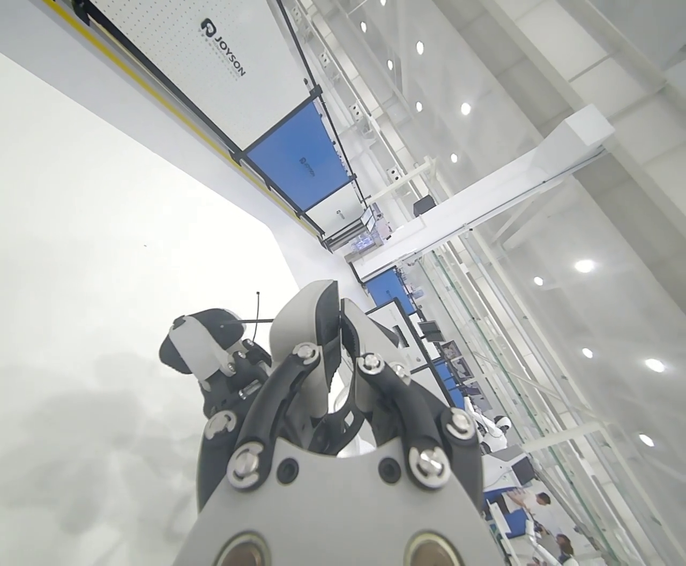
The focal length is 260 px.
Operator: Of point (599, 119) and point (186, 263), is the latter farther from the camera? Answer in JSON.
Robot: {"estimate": false}
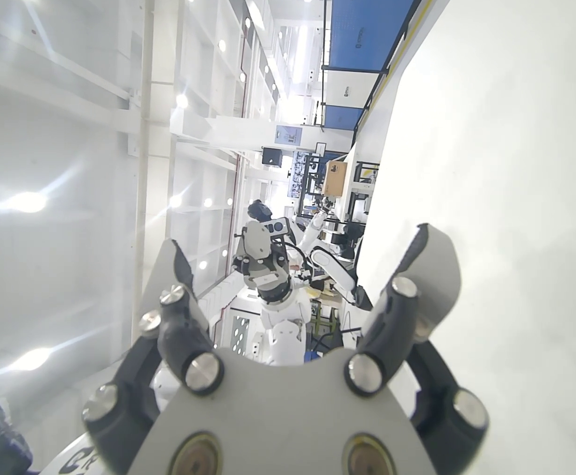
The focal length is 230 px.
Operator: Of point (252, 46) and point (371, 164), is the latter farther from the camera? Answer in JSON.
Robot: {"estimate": false}
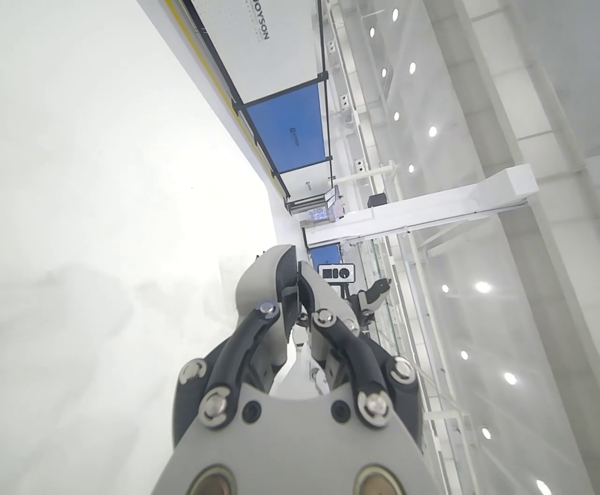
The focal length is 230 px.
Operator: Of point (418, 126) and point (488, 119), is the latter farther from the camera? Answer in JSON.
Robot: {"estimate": false}
